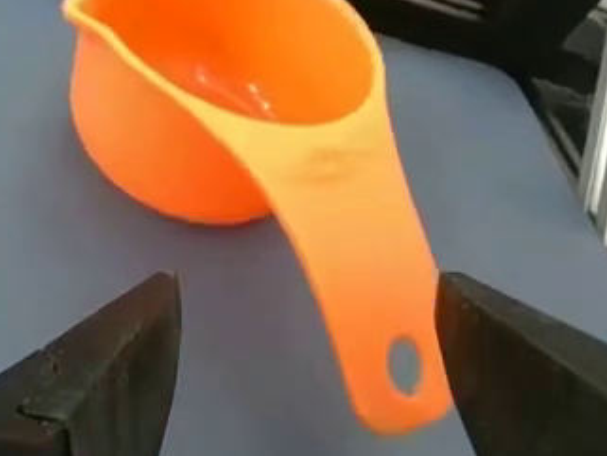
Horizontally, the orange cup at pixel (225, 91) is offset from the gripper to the left.
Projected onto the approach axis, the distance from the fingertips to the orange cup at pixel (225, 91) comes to 0.103 m.
